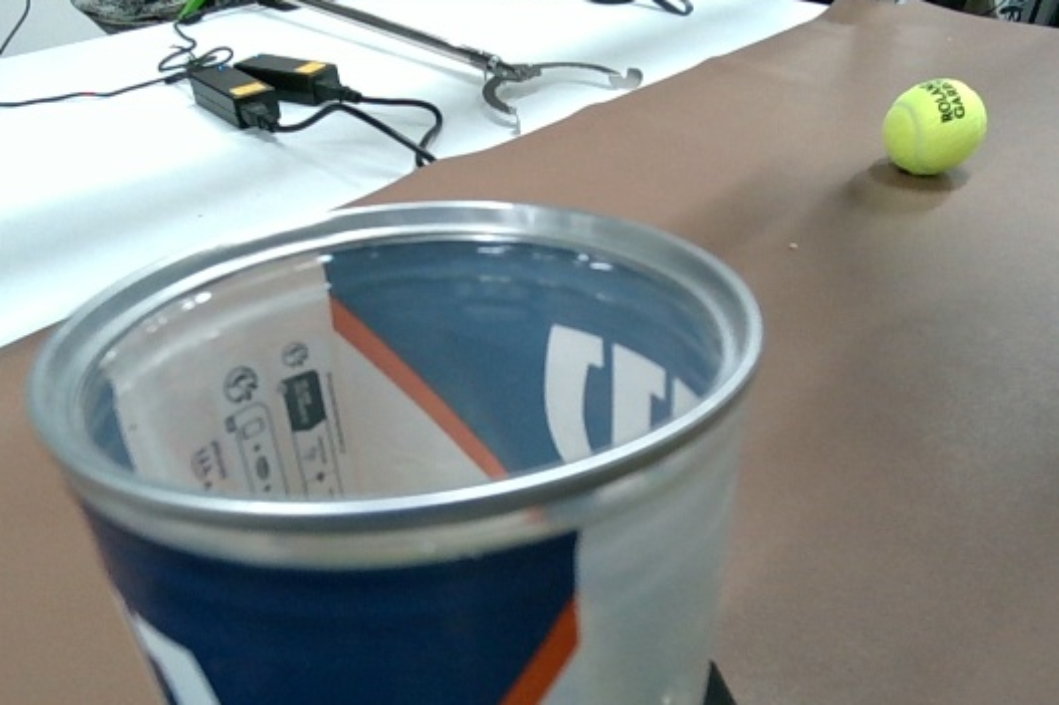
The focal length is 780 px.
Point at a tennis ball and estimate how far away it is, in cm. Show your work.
Location: (935, 125)
Endpoints: (914, 86), (954, 165)
Size in the image = sqrt((954 - 914)**2 + (165 - 86)**2) = 89 px
Physical size ~ 6.6 cm
Distance = focal length * physical size / size in the image = 780 * 6.6 / 89 = 57.8 cm
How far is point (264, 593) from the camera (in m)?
0.083
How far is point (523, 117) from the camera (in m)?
0.729
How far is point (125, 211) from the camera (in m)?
0.612
